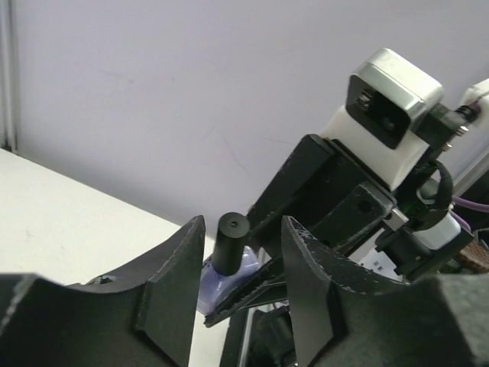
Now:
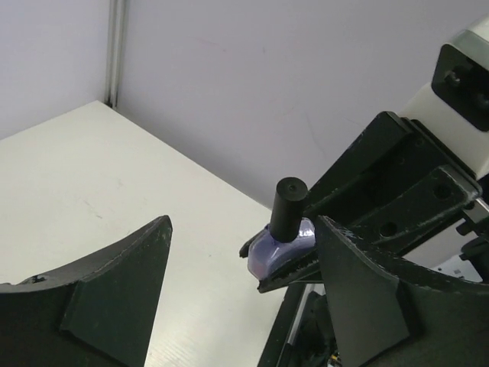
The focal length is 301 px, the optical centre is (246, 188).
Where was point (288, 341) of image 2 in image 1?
[239, 366]
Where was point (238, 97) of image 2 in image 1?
[153, 127]
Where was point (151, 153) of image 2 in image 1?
[65, 196]
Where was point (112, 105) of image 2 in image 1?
[12, 149]
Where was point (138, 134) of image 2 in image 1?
[47, 177]
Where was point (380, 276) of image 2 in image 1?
on the gripper
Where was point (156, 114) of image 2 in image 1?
[66, 153]
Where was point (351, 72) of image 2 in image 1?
[259, 93]
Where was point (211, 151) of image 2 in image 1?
[133, 184]
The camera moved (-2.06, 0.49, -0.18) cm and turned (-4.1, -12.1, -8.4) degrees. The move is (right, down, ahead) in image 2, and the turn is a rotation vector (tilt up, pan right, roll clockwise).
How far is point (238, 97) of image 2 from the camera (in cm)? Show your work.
Match in image 1: (153, 127)
Lens distortion: small
Without the rotation = (153, 127) rotated by (4.1, 12.1, 8.4) degrees = (229, 99)
Disparity in x = 229 − 238 = -9 px, too small to triangulate
Depth ≈ 72.3 cm
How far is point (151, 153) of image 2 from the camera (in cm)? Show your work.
Match in image 1: (65, 196)
Lens distortion: small
Without the rotation = (65, 196) rotated by (4.1, 12.1, 8.4) degrees = (144, 155)
Disparity in x = 144 − 151 = -7 px, too small to triangulate
Depth ≈ 78.7 cm
